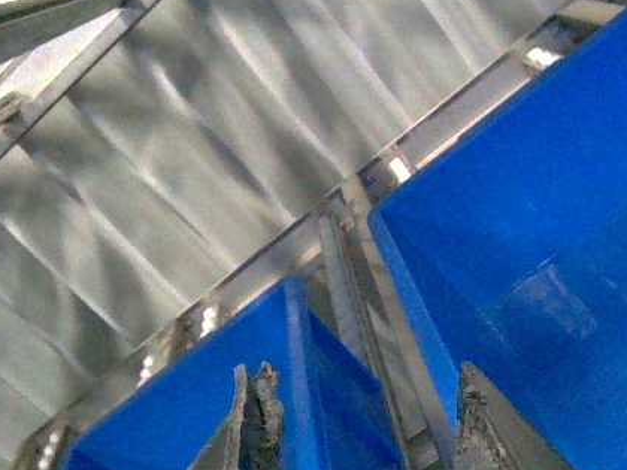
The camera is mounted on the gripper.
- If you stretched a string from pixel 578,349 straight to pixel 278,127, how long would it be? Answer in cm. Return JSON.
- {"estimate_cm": 88.7}
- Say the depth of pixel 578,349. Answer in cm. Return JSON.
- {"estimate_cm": 54.4}
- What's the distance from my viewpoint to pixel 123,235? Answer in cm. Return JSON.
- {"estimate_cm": 138.9}
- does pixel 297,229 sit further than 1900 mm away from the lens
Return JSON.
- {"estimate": false}
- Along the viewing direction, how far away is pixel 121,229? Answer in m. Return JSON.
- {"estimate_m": 1.385}
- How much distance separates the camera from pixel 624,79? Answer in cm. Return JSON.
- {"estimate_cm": 56.4}
